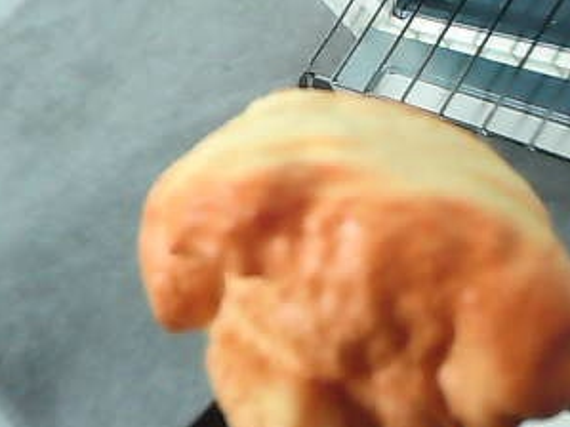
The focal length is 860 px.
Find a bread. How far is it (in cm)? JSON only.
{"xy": [359, 311], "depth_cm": 7.8}
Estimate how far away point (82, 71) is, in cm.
69.6
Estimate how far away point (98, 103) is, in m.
0.657
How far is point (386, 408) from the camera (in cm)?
8.1
